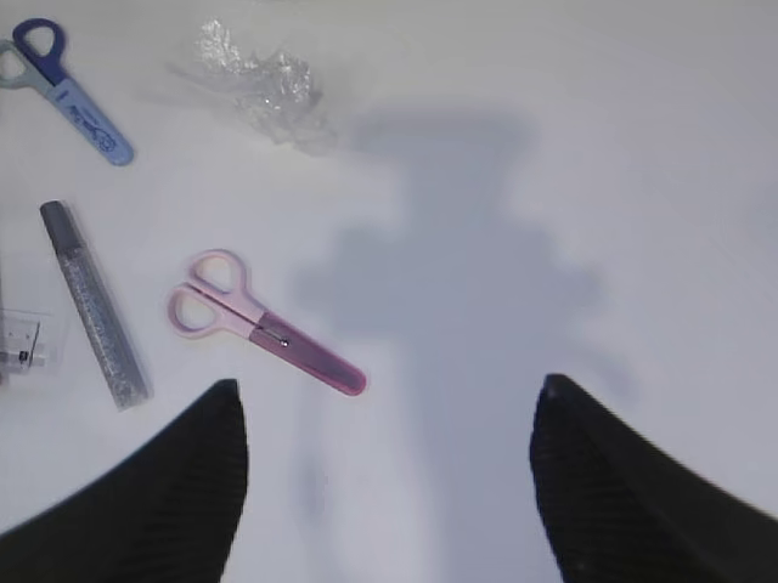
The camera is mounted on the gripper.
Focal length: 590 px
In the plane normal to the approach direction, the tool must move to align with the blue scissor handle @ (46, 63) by 0.205 meters left and 0.035 meters up.
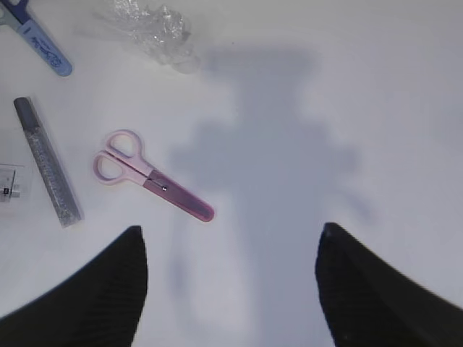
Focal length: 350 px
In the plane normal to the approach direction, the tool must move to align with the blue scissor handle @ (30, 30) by 0.189 meters left and 0.044 meters up.
